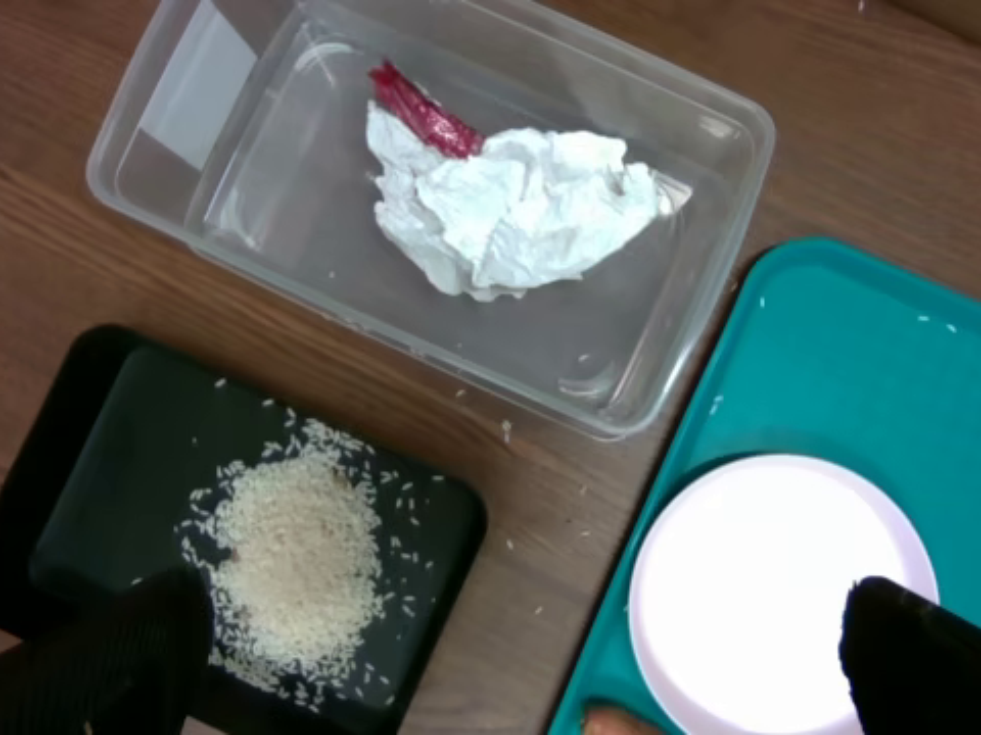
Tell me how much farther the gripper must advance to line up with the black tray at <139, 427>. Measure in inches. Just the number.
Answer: 11.5
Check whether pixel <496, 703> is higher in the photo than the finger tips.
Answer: no
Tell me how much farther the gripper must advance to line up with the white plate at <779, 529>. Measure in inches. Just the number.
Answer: 10.2
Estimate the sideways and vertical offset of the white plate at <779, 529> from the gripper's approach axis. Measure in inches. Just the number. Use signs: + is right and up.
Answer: [6.2, -7.9]
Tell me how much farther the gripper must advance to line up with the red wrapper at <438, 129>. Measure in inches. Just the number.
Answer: 13.5
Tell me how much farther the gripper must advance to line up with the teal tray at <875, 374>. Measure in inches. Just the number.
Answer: 12.2
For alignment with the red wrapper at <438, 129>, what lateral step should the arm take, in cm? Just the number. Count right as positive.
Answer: -5.4
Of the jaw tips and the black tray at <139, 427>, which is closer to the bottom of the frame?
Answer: the jaw tips
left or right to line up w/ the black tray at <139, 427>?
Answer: left
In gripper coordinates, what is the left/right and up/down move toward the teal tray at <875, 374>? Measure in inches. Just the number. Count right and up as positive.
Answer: [8.8, -4.7]
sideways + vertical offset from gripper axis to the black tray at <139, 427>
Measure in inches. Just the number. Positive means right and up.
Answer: [-9.8, -5.8]
